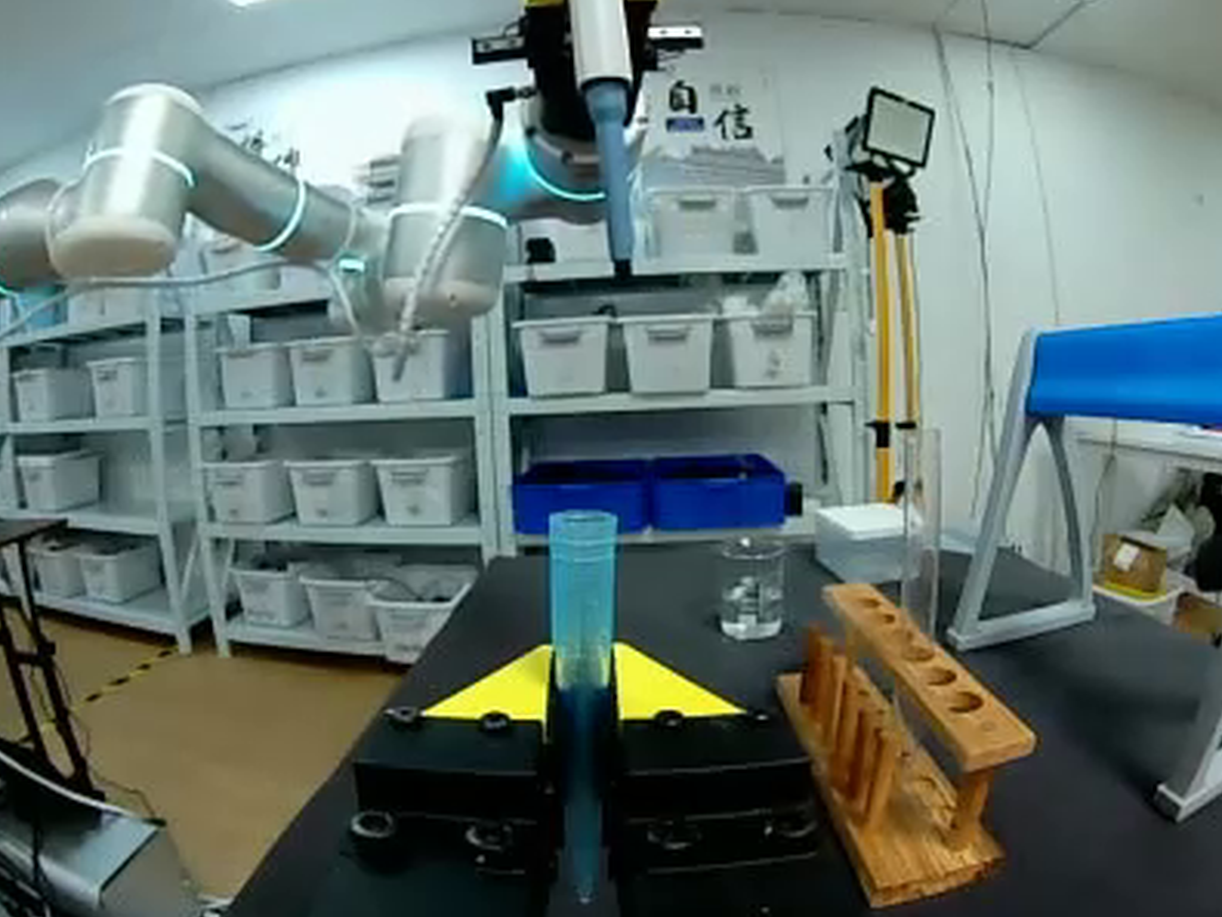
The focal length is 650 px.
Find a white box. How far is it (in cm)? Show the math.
Pixel: (668, 344)
Edge pixels: (629, 354), (712, 351)
Apparent size = √((712 - 629)² + (354 - 351)²) = 83 px
Real size ≈ 25.0 cm
Distance = focal length × real size / apparent size = 650 × 25.0 / 83 = 195.8 cm
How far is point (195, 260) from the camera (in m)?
2.13
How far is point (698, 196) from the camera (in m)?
1.99
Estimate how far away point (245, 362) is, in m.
2.15
